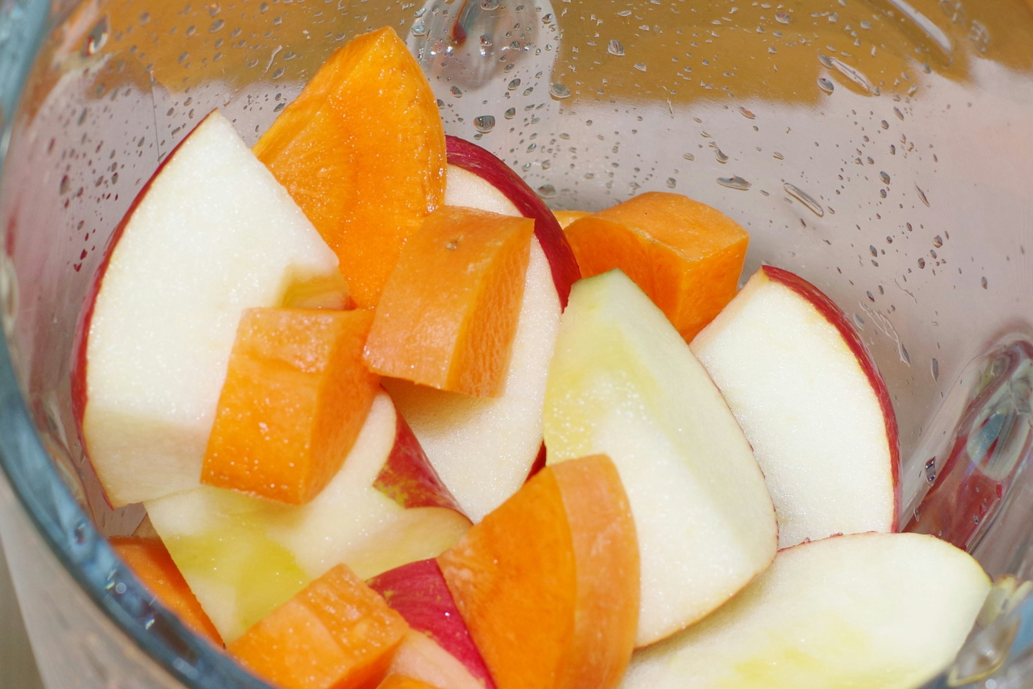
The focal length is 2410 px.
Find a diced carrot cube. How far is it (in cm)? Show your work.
Pixel: (360, 156)
Edge pixels: (360, 302), (364, 35)
Size in pixels = sqrt((364 - 360)^2 + (302 - 35)^2) = 267 px
Physical size ≈ 3.4 cm
Distance from the camera = focal length * physical size / size in pixels = 2410 * 3.4 / 267 = 30.7 cm
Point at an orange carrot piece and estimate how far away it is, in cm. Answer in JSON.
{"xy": [551, 593], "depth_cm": 27.0}
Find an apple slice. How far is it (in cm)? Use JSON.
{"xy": [790, 654], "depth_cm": 27.8}
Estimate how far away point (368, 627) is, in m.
0.271
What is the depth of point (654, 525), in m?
0.283
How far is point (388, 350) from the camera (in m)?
0.287
